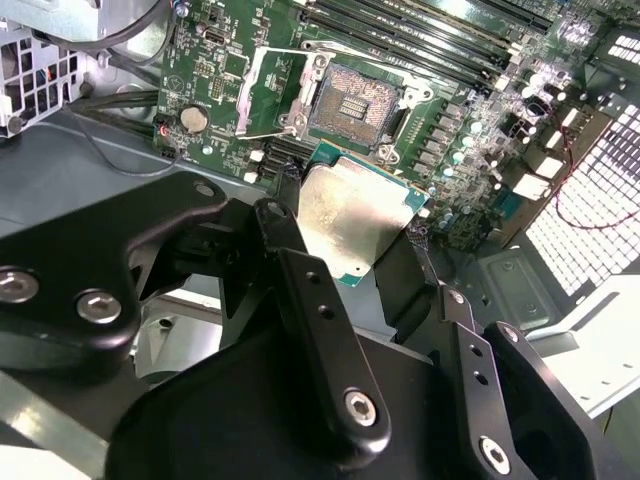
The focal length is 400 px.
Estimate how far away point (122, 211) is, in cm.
8.3
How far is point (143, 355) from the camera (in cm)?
42.5
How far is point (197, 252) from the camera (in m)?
0.104
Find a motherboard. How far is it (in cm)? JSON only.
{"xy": [452, 95], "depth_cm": 29.4}
